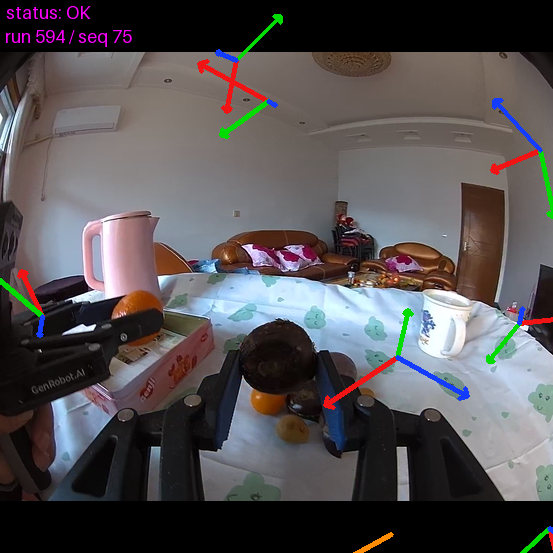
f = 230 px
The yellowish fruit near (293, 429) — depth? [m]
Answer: 0.17 metres.
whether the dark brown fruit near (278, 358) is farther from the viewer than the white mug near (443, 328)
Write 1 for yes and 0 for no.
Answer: 0
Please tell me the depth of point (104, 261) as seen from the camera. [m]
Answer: 0.41 metres.
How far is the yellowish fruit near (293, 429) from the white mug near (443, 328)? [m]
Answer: 0.28 metres.
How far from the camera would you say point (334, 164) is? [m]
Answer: 4.41 metres.
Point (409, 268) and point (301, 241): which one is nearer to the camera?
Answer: Point (409, 268).
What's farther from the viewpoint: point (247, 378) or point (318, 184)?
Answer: Point (318, 184).
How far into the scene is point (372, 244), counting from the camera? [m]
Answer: 4.10 metres.
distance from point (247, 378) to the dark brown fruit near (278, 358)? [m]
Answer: 0.02 metres.
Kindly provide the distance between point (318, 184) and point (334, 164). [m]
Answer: 0.81 metres.
